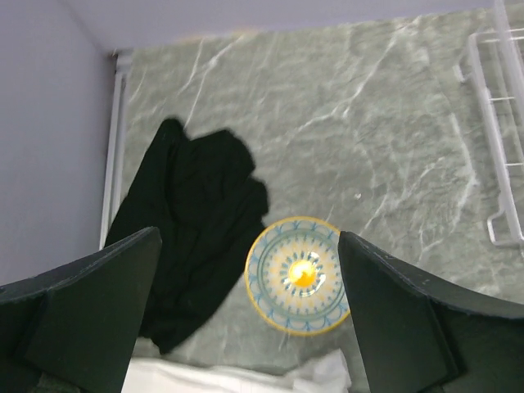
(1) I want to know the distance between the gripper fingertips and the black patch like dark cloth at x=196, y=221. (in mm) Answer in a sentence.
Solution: The black patch like dark cloth at x=196, y=221 is located 261 millimetres from the end effector's fingertips.
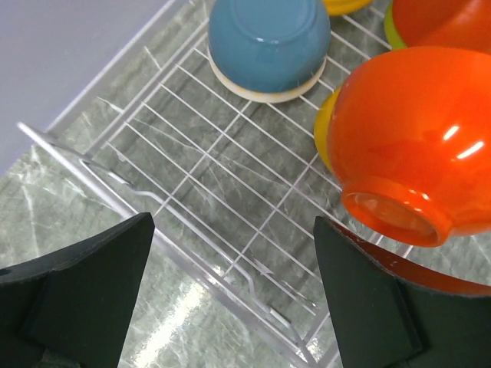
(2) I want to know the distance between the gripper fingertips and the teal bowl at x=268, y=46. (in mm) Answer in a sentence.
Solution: The teal bowl at x=268, y=46 is located 167 millimetres from the end effector's fingertips.
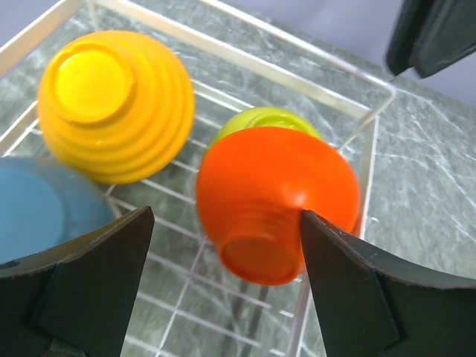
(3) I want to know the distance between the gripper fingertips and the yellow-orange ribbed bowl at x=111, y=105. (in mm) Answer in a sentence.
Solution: The yellow-orange ribbed bowl at x=111, y=105 is located 107 millimetres from the end effector's fingertips.
